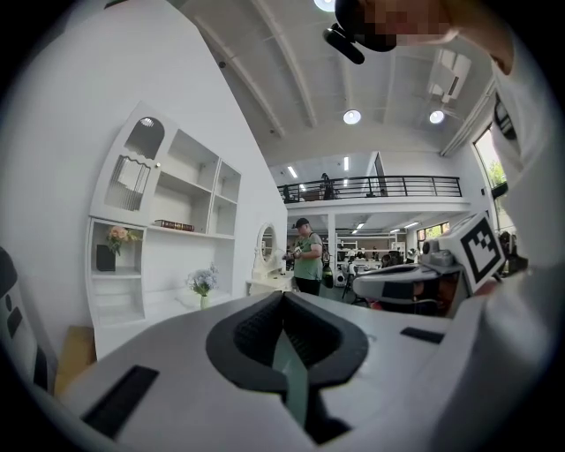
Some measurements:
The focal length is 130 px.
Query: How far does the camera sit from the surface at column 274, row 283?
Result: 5.3 feet.
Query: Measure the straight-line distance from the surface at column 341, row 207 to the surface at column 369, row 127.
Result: 12.2 feet.
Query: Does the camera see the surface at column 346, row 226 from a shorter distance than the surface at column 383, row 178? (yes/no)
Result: No.
